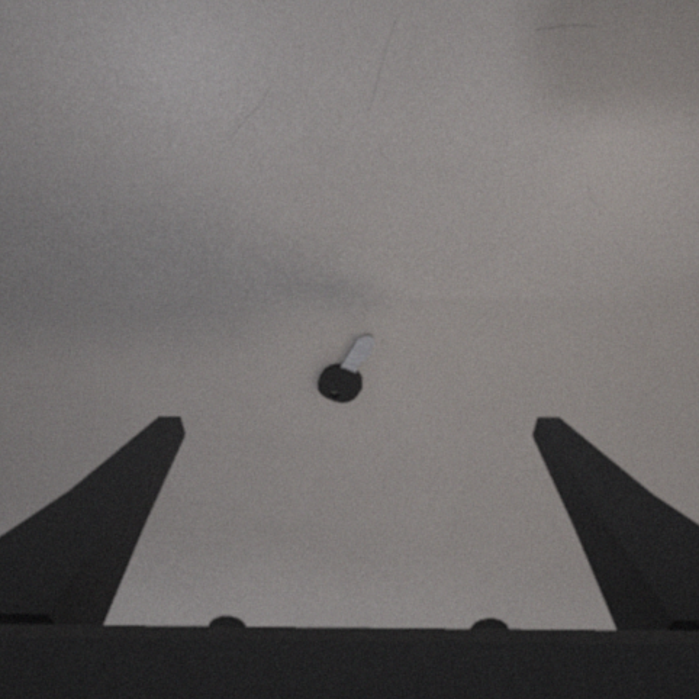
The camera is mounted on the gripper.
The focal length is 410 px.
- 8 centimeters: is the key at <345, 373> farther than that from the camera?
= Yes
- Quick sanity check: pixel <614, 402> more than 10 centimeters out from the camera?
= Yes
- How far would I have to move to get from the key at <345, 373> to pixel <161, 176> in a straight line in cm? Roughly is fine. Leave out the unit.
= 10
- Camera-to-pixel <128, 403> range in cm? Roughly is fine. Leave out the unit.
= 19
